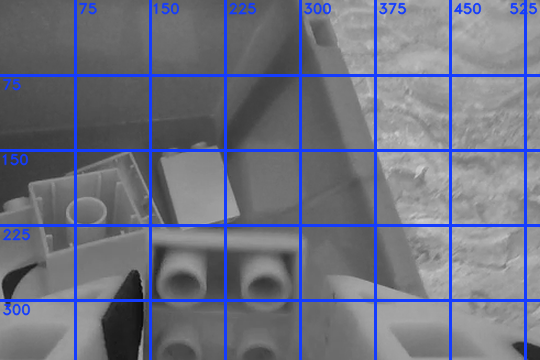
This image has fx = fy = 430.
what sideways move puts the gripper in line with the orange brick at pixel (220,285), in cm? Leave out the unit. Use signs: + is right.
-0.2
